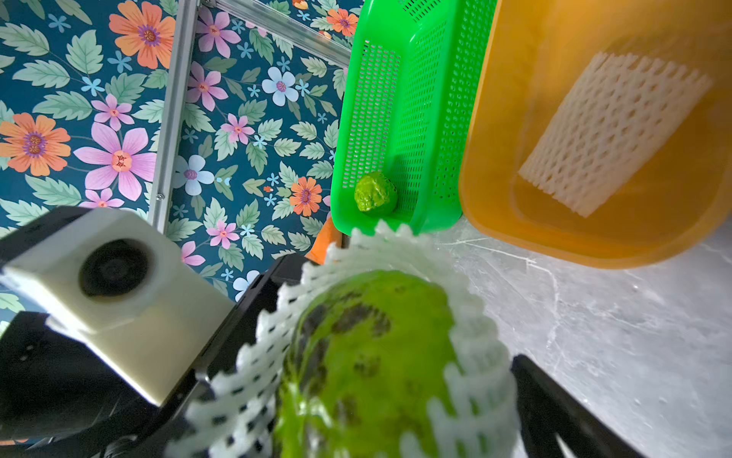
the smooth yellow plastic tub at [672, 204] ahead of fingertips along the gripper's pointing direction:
10 centimeters
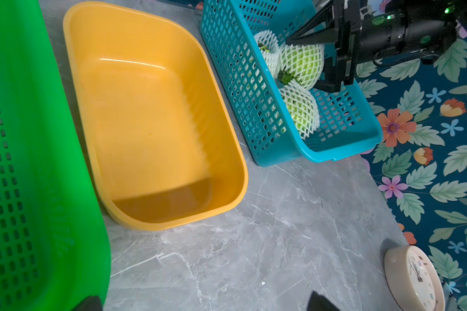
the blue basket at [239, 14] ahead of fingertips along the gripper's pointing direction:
29 centimeters
